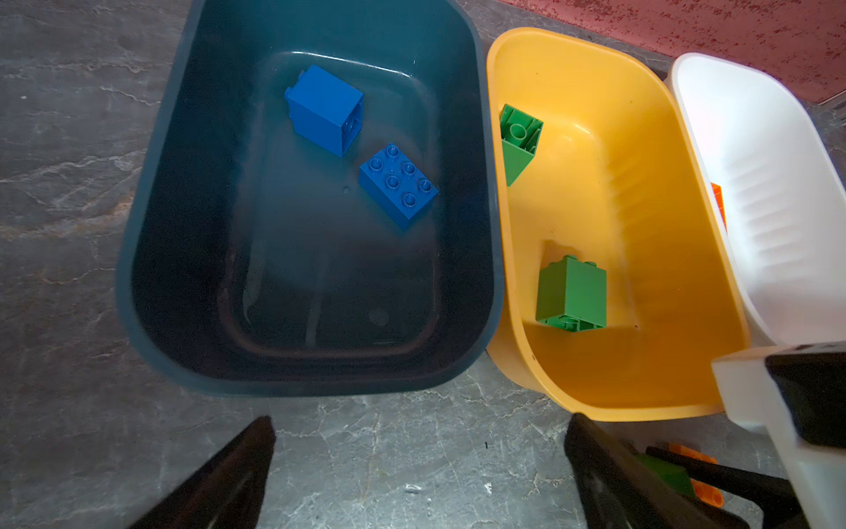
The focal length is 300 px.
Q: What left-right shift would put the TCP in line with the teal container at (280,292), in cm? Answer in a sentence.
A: That's 8.4 cm left.
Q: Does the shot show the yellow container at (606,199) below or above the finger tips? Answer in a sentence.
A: The yellow container at (606,199) appears above the finger tips in the shot.
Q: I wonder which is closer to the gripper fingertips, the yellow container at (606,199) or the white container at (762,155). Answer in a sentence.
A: Closer one's the yellow container.
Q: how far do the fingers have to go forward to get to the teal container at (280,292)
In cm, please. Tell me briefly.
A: Looks like 9.6 cm.
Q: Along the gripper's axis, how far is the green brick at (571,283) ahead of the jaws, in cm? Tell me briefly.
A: Estimated 11.0 cm.
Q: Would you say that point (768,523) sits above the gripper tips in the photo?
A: No.
